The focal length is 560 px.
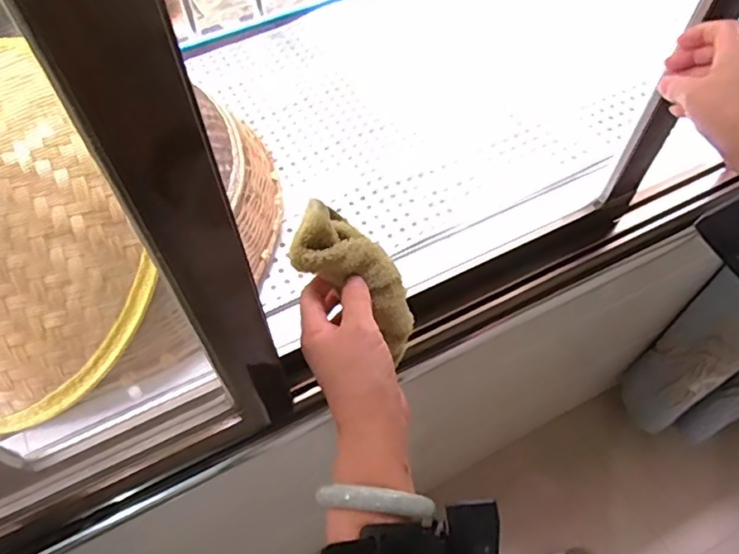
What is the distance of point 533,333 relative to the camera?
1193 millimetres

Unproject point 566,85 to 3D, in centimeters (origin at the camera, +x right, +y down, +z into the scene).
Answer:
(29.1, -28.3, 84.1)

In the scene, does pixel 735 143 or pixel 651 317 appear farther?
pixel 651 317

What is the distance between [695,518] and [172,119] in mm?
1308

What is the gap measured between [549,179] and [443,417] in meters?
0.650

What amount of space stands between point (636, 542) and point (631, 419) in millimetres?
244

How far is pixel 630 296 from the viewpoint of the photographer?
108.2cm

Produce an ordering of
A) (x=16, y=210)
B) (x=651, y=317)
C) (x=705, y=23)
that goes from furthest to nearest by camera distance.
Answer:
1. (x=651, y=317)
2. (x=16, y=210)
3. (x=705, y=23)

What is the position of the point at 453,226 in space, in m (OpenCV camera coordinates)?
(0.105, -0.063, 0.714)

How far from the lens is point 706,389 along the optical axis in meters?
0.986

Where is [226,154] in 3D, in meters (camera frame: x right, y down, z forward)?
(-0.169, -0.145, 0.662)

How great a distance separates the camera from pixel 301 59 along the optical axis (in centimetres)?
89.6

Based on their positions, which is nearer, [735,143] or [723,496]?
[735,143]

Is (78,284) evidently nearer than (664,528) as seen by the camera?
Yes

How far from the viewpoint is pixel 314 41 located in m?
0.907

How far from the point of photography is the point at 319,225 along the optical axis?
381mm

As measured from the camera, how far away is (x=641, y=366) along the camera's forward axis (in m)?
1.155

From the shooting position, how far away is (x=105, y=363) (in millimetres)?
542

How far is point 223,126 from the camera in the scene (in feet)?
2.250

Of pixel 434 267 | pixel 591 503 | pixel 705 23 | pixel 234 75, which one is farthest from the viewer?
pixel 591 503

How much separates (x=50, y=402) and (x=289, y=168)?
409mm

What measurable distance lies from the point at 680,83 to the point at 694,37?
0.168 ft

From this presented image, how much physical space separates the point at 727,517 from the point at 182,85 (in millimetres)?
1325
